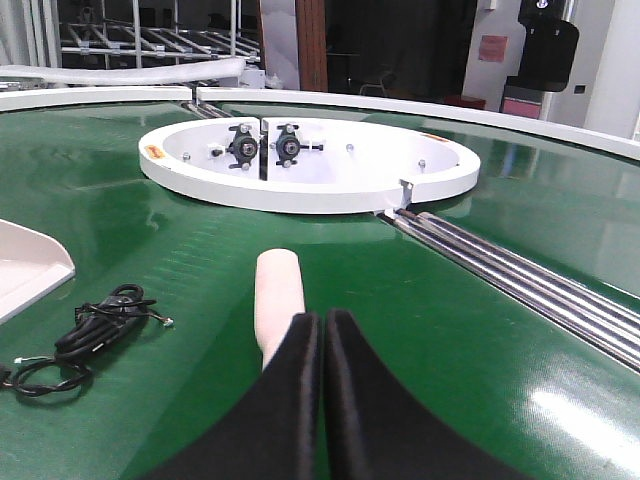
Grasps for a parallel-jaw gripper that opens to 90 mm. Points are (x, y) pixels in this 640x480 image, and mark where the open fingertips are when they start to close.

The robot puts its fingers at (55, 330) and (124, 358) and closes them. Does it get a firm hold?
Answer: Yes

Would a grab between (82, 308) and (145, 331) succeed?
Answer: Yes

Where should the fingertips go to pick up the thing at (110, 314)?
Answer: [[67, 312], [150, 333]]

